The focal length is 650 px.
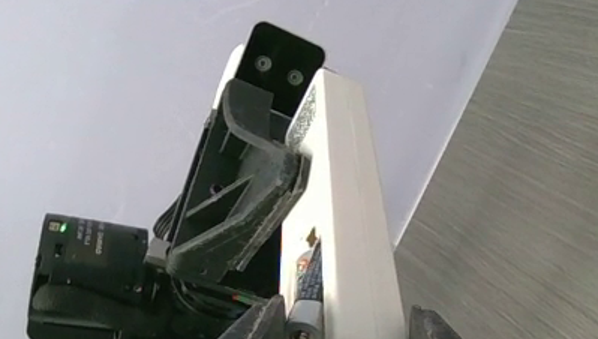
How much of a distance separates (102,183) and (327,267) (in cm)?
58.6

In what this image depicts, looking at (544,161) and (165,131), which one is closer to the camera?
(544,161)

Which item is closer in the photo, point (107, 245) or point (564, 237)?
point (107, 245)

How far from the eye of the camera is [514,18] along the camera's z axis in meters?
0.69

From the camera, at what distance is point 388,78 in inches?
30.04

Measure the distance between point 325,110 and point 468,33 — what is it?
600mm

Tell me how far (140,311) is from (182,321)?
0.081ft

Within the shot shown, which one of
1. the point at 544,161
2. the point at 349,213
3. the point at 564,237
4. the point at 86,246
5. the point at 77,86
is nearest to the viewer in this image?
the point at 349,213

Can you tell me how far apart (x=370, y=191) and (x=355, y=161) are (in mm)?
15

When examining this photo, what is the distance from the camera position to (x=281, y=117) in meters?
0.33

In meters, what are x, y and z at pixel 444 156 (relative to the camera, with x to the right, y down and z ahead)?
(0.161, -0.014, 0.711)

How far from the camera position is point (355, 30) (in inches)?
28.97

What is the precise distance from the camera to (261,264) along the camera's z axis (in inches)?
10.63

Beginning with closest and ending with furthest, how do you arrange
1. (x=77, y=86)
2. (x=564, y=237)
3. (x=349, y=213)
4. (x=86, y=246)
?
1. (x=349, y=213)
2. (x=86, y=246)
3. (x=564, y=237)
4. (x=77, y=86)

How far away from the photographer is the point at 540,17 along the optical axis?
647 millimetres

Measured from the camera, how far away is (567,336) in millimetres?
479

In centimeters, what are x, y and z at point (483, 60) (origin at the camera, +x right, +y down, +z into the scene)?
(20.4, -11.9, 71.6)

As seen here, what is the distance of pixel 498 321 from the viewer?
1.807ft

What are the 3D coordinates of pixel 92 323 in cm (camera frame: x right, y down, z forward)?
(-10.6, 8.0, 33.8)

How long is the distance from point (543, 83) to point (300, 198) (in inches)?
18.57

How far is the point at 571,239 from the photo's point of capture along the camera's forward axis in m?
0.51

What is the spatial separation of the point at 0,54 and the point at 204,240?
48.6 centimetres
